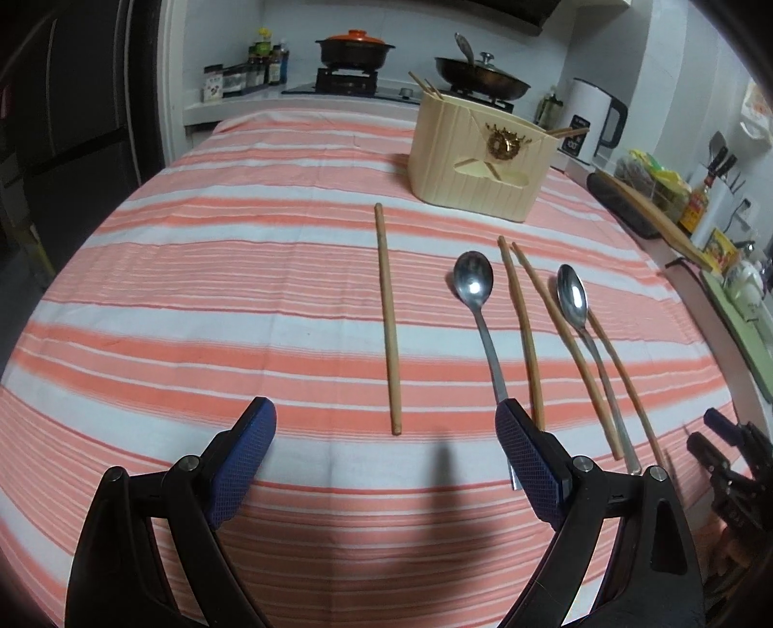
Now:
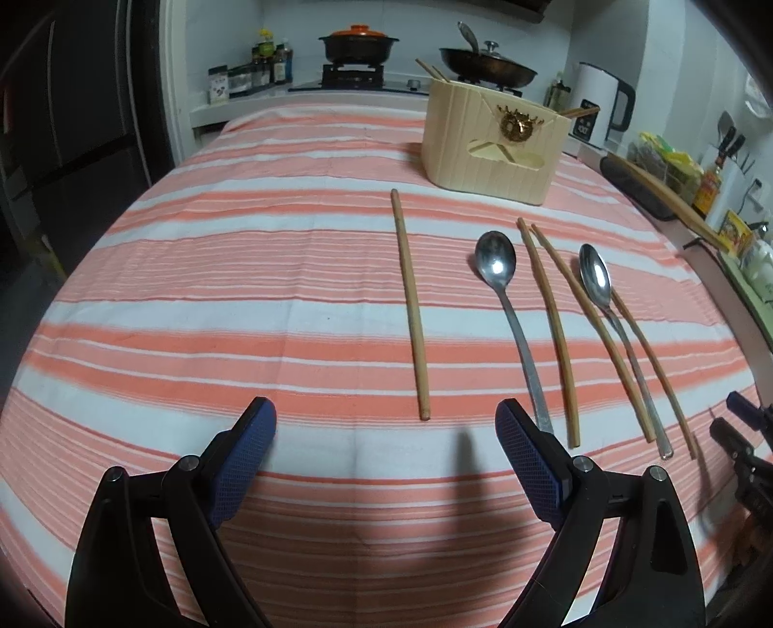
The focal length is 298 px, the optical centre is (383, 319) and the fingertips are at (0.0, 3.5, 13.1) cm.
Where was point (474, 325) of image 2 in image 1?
[448, 344]
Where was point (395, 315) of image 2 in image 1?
[373, 332]
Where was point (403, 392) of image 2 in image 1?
[377, 407]
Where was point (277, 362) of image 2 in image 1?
[259, 374]
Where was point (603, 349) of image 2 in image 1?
[575, 369]
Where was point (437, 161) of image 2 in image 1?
[423, 176]
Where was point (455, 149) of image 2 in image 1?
[442, 165]
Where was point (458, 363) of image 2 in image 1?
[430, 381]
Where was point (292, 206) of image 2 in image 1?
[278, 216]
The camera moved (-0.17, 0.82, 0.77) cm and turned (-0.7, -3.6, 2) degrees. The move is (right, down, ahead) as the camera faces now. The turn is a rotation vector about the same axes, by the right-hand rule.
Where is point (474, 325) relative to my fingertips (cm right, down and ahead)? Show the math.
In image 1: (448, 344)
Lens distortion: small
Corrected for the turn = (448, 344) rotated by (0.7, 3.6, -2) degrees = (469, 338)
Disparity in y = 338 - 325 = 13 px
Pixels from centre = 338 - 319 = 19 px
Depth = (focal length × move down - pixels from centre × move ahead) / disparity = (298 × 0.82 - 19 × 0.77) / 13 = (244.36 - 14.63) / 13 = 229.73 / 13 = 17.7 cm
Right of the camera = (x - centre x) × depth / focal length = (474 - 383) × 17.7 / 298 = 5.4 cm
Down from the camera = (y - centre y) × depth / focal length = (325 - 319) × 17.7 / 298 = 0.4 cm
Offset = (right, down, depth) - fingertips = (5.4, 0.4, 17.7) - (0.0, 3.5, 13.1) = (5.4, -3.1, 4.6) cm
If I closed now, would that point be between the fingertips? no
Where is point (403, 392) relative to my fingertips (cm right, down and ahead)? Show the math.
In image 1: (377, 407)
Lens distortion: too large to triangulate
Depth by eye ≈ 14.0 cm
Right of the camera = (x - centre x) × depth / focal length = (403 - 383) × 14.0 / 298 = 0.9 cm
Down from the camera = (y - centre y) × depth / focal length = (392 - 319) × 14.0 / 298 = 3.4 cm
Offset = (right, down, depth) - fingertips = (0.9, 3.4, 14.0) - (0.0, 3.5, 13.1) = (0.9, -0.1, 0.9) cm
If I closed now, would that point be between the fingertips? maybe
